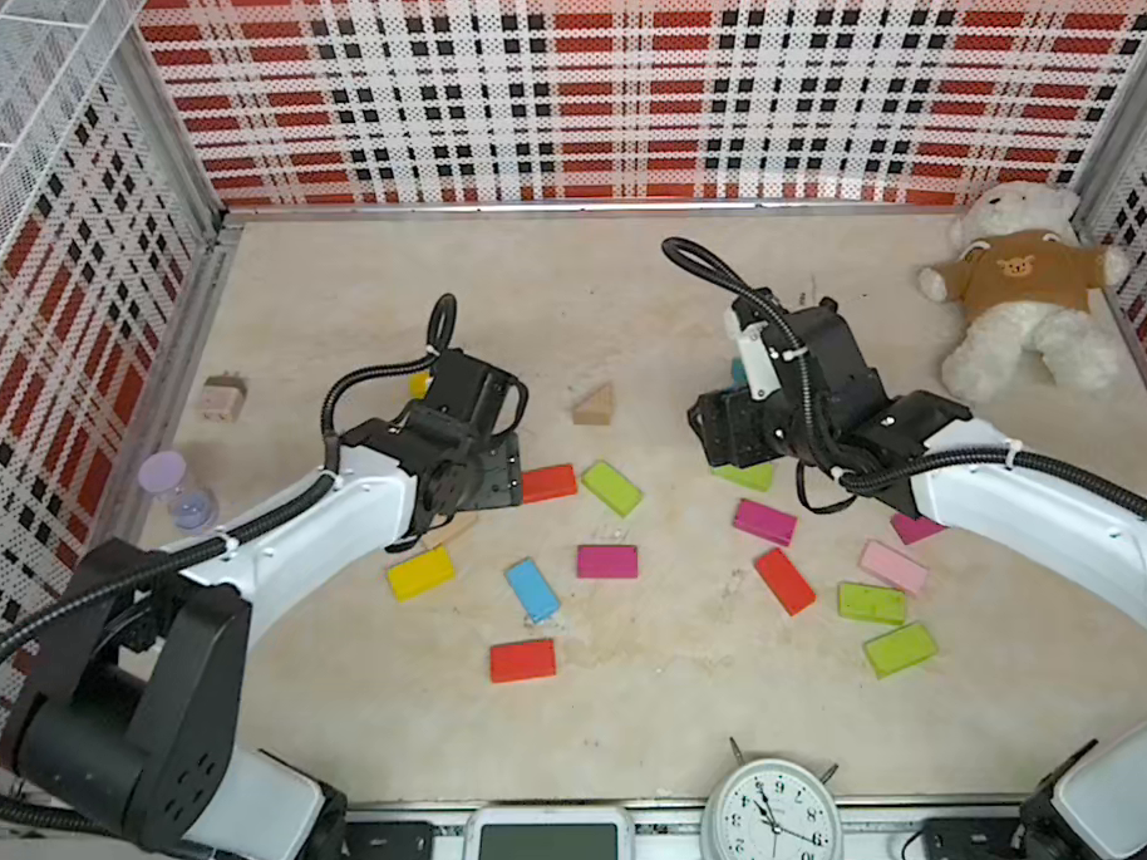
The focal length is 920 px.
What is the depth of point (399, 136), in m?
1.204
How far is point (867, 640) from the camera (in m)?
0.868
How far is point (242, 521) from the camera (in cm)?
52.9
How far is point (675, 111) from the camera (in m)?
1.182
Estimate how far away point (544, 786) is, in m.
0.796
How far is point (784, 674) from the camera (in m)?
0.860
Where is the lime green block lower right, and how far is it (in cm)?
(877, 604), 88.3 cm
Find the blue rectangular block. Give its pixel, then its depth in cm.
(536, 594), 90.3 cm
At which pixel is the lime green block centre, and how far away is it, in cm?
(601, 478), 97.4 cm
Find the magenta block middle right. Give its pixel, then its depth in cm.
(748, 515), 94.7 cm
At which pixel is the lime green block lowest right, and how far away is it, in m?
(900, 647), 0.866 m
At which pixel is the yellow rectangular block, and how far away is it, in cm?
(421, 571), 91.4 cm
